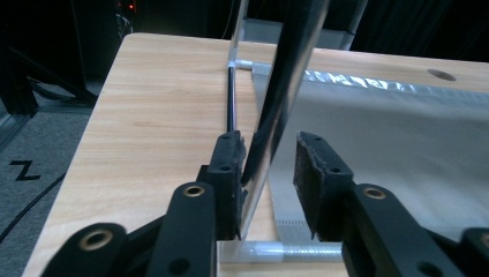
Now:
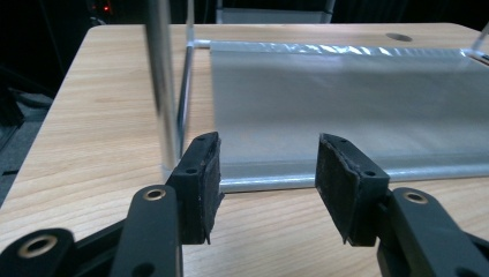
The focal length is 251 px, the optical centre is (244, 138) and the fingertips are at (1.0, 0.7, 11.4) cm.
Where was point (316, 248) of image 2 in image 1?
out of view
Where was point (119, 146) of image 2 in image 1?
[161, 186]
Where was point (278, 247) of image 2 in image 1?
out of view
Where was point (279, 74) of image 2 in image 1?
[327, 109]
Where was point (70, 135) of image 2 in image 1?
[108, 166]
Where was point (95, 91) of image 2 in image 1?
[132, 112]
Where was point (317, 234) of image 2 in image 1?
out of view
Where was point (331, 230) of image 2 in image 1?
out of view
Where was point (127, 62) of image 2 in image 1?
[166, 79]
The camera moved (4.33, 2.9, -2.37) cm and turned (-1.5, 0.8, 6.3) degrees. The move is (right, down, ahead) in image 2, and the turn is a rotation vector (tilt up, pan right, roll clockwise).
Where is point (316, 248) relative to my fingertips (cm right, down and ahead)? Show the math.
Same point in image 1: out of view, so can't triangulate
Depth by eye ≈ 14.6 cm
Right of the camera = (x - centre x) * depth / focal length = (316 - 244) * 14.6 / 251 = 4.2 cm
Down from the camera = (y - centre y) * depth / focal length = (248 - 138) * 14.6 / 251 = 6.4 cm
From the fingertips = (right, down, depth) - fingertips = (4.2, 6.4, 14.6) - (1.0, 0.7, 11.4) = (3.2, 5.7, 3.2) cm
Would closing now pinch that exact spot? no
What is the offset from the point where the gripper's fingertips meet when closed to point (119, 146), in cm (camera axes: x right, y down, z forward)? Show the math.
Same point in image 1: (161, 186)
Lens distortion: small
With the camera's turn undone = (161, 186) rotated by (1.5, -0.8, -6.3) degrees = (163, 188)
Shift in x = 163 - 119 = 44 px
Pixels from centre = 163 - 244 = -81 px
Depth = (focal length * move right - pixels from centre * move ahead) / shift = (251 * 4.33 - (-81) * (-2.37)) / 44 = (1086.83 - 191.97) / 44 = 894.86 / 44 = 20.3 cm
Right of the camera = (x - centre x) * depth / focal length = (119 - 244) * 20.3 / 251 = -10.1 cm
Down from the camera = (y - centre y) * depth / focal length = (146 - 138) * 20.3 / 251 = 0.6 cm
From the fingertips = (right, down, depth) - fingertips = (-10.1, 0.6, 20.3) - (1.0, 0.7, 11.4) = (-11.1, -0.1, 8.9) cm
Would closing now pinch that exact spot? no
